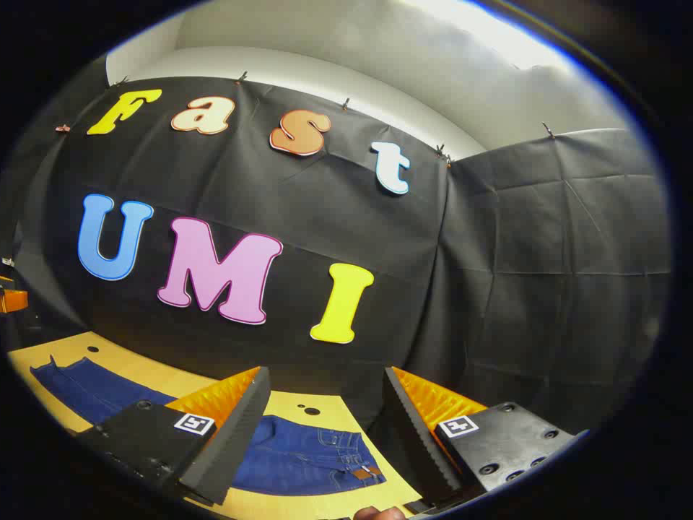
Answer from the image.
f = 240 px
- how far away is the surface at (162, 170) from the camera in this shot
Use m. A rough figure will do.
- Depth: 0.57m.
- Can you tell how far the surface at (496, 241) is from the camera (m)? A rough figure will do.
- It's 0.74m away.
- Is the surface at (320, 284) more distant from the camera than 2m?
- no
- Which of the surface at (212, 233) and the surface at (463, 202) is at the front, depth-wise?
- The surface at (212, 233) is closer.
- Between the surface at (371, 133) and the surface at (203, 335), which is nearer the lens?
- The surface at (203, 335) is closest.
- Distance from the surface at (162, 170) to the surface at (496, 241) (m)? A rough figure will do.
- They're about 1.27m apart.
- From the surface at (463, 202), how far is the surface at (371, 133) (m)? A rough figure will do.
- That's roughly 0.58m.
